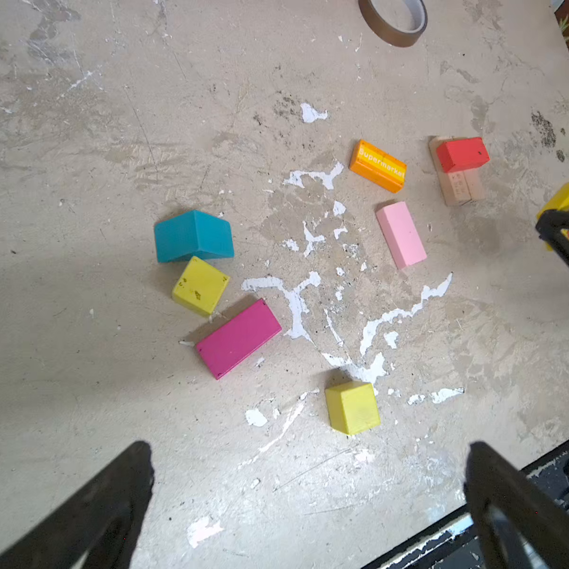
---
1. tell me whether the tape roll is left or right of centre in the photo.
right
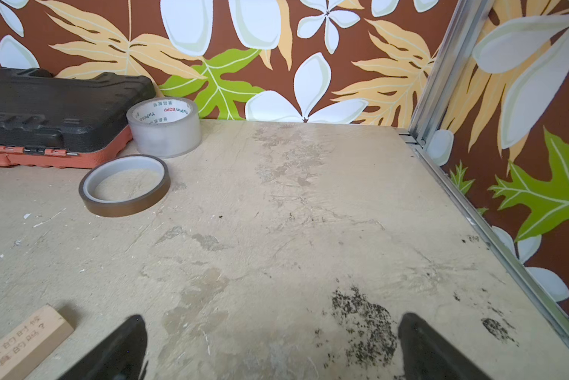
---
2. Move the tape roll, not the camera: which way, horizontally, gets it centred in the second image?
right
